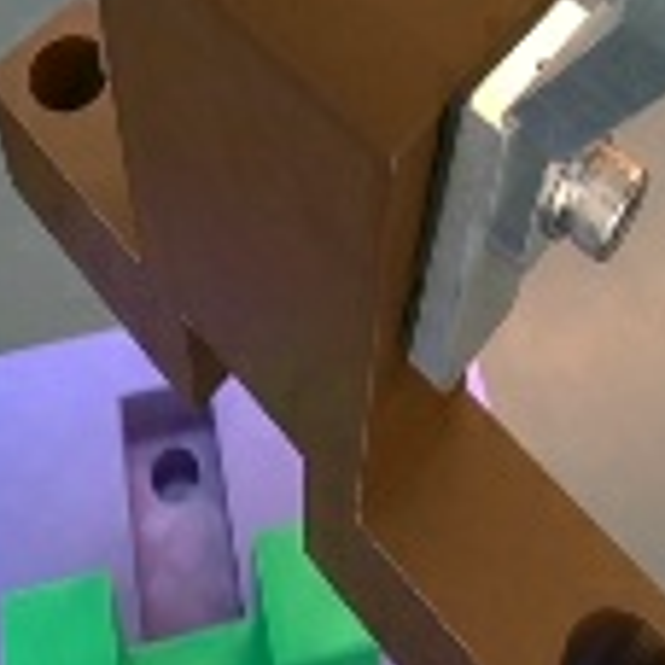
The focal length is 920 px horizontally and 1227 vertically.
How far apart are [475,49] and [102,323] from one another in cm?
31.5

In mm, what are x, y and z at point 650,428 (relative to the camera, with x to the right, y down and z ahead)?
(134, 31, 402)

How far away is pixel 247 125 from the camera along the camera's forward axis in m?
0.136

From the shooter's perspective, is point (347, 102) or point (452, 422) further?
point (452, 422)

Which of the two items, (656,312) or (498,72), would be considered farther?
(656,312)

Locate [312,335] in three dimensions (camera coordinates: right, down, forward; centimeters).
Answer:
(-0.4, 0.0, 15.4)

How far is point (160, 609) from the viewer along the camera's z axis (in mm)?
318

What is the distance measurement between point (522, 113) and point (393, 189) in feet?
0.056

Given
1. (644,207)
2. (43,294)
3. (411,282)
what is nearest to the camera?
(411,282)

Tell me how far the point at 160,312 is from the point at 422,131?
0.344 ft

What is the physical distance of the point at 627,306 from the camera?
1.414 ft

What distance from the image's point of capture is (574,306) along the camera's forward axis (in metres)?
0.430

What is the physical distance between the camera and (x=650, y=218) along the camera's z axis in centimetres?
45.5

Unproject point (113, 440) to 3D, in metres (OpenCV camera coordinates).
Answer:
(-0.079, 0.029, 0.323)

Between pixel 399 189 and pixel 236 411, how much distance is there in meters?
0.219

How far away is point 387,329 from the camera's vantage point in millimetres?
142

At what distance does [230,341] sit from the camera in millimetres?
184

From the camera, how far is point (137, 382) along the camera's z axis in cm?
33.5

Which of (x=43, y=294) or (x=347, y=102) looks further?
(x=43, y=294)

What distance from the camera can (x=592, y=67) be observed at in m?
0.106

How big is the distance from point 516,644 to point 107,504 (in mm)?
181

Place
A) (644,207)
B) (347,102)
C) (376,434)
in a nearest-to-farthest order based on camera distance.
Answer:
(347,102)
(376,434)
(644,207)

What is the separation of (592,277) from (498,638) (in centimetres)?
28.8
